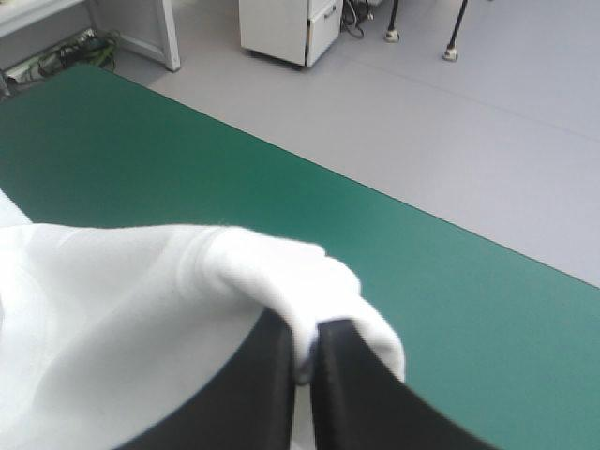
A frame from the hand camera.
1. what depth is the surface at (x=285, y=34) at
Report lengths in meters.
2.473 m.
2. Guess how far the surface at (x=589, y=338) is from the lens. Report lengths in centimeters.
About 59.1 cm.
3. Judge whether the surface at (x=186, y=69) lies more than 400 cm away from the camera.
No.
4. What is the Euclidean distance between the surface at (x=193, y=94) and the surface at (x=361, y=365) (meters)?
Estimated: 2.441 m.
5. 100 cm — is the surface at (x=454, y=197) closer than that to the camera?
No.
